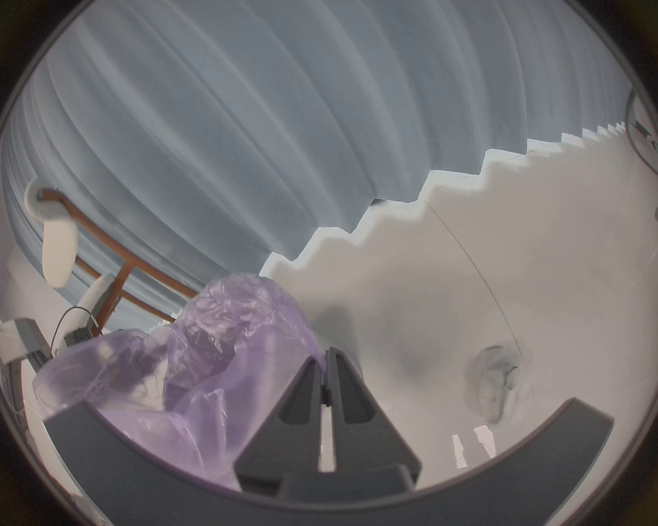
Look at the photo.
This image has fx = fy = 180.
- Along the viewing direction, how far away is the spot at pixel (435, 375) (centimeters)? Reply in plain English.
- Judging by eye, the spot at pixel (435, 375) is 22.0 centimeters from the camera.
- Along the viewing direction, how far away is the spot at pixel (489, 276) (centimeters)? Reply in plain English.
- Judging by eye, the spot at pixel (489, 276) is 25.3 centimeters from the camera.
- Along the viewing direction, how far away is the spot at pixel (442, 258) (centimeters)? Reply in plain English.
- Judging by eye, the spot at pixel (442, 258) is 32.6 centimeters from the camera.
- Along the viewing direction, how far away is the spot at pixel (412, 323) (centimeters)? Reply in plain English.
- Judging by eye, the spot at pixel (412, 323) is 28.9 centimeters from the camera.
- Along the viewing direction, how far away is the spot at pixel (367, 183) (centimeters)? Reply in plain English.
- Judging by eye, the spot at pixel (367, 183) is 43.3 centimeters from the camera.
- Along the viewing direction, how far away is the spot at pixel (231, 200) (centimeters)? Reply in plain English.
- Judging by eye, the spot at pixel (231, 200) is 37.5 centimeters from the camera.
